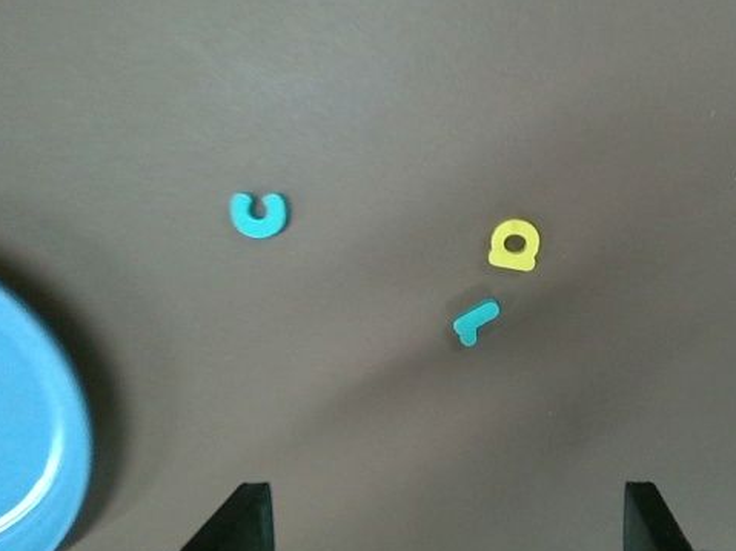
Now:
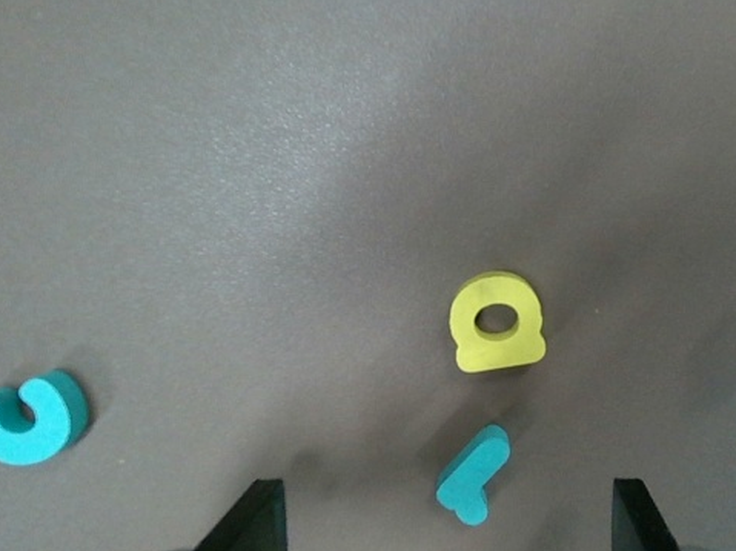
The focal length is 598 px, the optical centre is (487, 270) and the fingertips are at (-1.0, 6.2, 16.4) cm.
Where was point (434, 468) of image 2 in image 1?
[454, 311]
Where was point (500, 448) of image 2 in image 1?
[494, 309]
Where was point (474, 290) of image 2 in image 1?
[509, 225]
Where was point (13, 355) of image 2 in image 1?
[262, 179]
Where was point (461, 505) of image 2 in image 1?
[463, 333]
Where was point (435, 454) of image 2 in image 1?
[457, 305]
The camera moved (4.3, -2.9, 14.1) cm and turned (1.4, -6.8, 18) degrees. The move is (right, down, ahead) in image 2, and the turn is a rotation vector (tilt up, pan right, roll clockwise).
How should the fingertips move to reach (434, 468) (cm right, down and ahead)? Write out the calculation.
Same point in image 1: (454, 311)
Lens distortion: small
With the camera's turn undone = (454, 311) rotated by (-1.4, 6.8, -18) degrees = (541, 323)
Parallax in y = 323 − 468 = -145 px
Pixels from centre = 323 − 270 = 53 px
Depth = (focal length × move down − pixels from centre × move ahead) ÷ parallax = (598 × (-2.9) − 53 × 14.1) ÷ (-145) = (-1734.2 − 747.3) ÷ (-145) = -2481.5 ÷ (-145) = 17.1 cm
Right of the camera = (x − centre x) × depth ÷ focal length = (434 − 487) × 17.1 ÷ 598 = -1.5 cm
Down from the camera = (y − centre y) × depth ÷ focal length = (468 − 270) × 17.1 ÷ 598 = 5.7 cm
From the fingertips = (right, down, depth) − fingertips = (-1.5, 5.7, 17.1) − (-1.0, 6.2, 16.4) = (-0.5, -0.5, 0.7) cm
Is that point where the fingertips would close? maybe
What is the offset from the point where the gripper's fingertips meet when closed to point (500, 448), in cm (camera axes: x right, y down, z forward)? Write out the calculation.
Same point in image 1: (494, 309)
Lens distortion: small
With the camera's turn undone = (494, 309) rotated by (-1.4, 6.8, -18) degrees = (579, 309)
Parallax in y = 309 − 448 = -139 px
Pixels from centre = 309 − 270 = 39 px
Depth = (focal length × move down − pixels from centre × move ahead) ÷ parallax = (598 × (-2.9) − 39 × 14.1) ÷ (-139) = (-1734.2 − 549.9) ÷ (-139) = -2284.1 ÷ (-139) = 16.4 cm
Right of the camera = (x − centre x) × depth ÷ focal length = (500 − 487) × 16.4 ÷ 598 = 0.4 cm
Down from the camera = (y − centre y) × depth ÷ focal length = (448 − 270) × 16.4 ÷ 598 = 4.9 cm
From the fingertips = (right, down, depth) − fingertips = (0.4, 4.9, 16.4) − (-1.0, 6.2, 16.4) = (1.4, -1.3, 0.0) cm
Is that point where the fingertips would close? maybe
